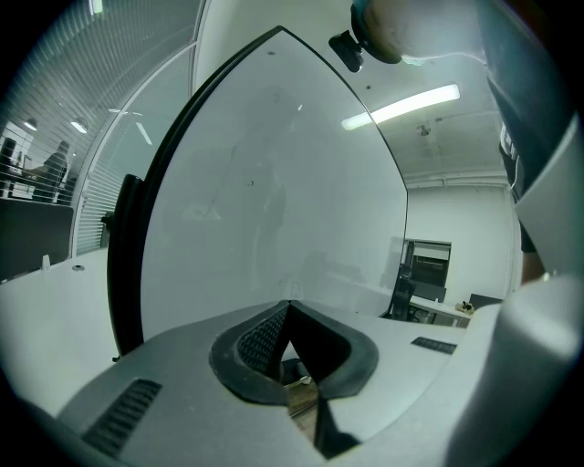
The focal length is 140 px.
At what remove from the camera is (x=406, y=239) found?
2077mm

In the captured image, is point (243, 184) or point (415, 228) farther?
point (415, 228)

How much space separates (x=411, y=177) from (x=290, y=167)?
309.3 centimetres

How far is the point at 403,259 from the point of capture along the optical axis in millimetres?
2023

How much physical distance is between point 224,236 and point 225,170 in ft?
0.258

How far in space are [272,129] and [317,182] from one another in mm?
115

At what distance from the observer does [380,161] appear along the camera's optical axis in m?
0.427

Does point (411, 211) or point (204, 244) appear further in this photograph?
point (411, 211)

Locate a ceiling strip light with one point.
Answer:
(401,106)

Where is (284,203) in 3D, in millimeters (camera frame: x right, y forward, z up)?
(-11, 197, 43)

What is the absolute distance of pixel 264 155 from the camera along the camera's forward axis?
0.172m

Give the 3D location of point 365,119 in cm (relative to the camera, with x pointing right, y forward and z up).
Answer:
(25.6, 36.3, 39.6)

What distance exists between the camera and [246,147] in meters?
0.156

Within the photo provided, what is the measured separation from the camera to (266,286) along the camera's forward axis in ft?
0.621

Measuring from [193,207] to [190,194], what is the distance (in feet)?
0.047

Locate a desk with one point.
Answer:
(442,313)

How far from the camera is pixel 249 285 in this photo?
0.173 meters

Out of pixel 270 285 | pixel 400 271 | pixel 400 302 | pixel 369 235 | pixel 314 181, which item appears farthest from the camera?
pixel 400 302

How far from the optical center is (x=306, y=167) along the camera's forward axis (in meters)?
0.218
